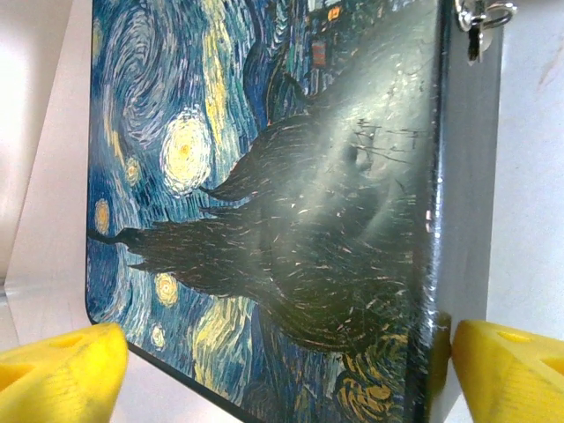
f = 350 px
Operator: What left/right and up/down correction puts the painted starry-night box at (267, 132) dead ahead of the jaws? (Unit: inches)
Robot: left: 0.3, then up: 1.9
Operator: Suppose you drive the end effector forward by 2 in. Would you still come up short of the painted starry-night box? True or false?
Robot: false
